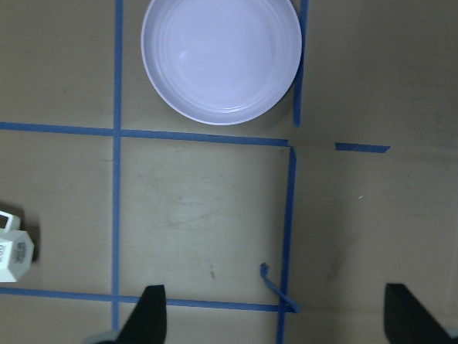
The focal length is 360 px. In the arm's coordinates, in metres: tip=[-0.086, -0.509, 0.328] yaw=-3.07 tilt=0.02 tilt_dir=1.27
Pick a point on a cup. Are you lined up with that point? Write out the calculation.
Cup: pixel (16, 243)
Where the gripper would land: (259, 172)
Gap right in the picture ≈ -0.316 m
Gap up in the picture ≈ -0.086 m
Picture right, in the arm's axes = (cos(yaw), sin(yaw)) = (cos(-3.07), sin(-3.07)) = (-0.997, -0.072)
Picture up, in the arm's axes = (-sin(yaw), cos(yaw)) = (0.072, -0.997)
Move = gap right * picture right + gap up * picture up = -0.316 * (-0.997, -0.072) + (-0.086) * (0.072, -0.997) = (0.309, 0.108) m
Goal = tip + move = (-0.086, -0.509) + (0.309, 0.108) = (0.223, -0.401) m
Length of the move = sqrt(0.309^2 + 0.108^2) = 0.327 m
Lined up (within 0.02 m)? 0.327 >= 0.02, so no
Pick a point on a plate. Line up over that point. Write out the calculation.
Plate: pixel (222, 39)
Where the gripper would land: (259, 172)
Gap right in the picture ≈ -0.049 m
Gap up in the picture ≈ 0.176 m
Picture right, in the arm's axes = (cos(yaw), sin(yaw)) = (cos(-3.07), sin(-3.07)) = (-0.997, -0.072)
Picture up, in the arm's axes = (-sin(yaw), cos(yaw)) = (0.072, -0.997)
Move = gap right * picture right + gap up * picture up = -0.049 * (-0.997, -0.072) + 0.176 * (0.072, -0.997) = (0.062, -0.172) m
Goal = tip + move = (-0.086, -0.509) + (0.062, -0.172) = (-0.024, -0.681) m
Length of the move = sqrt(0.062^2 + (-0.172)^2) = 0.183 m
Lined up already (within 0.02 m)? 0.183 >= 0.02, so no
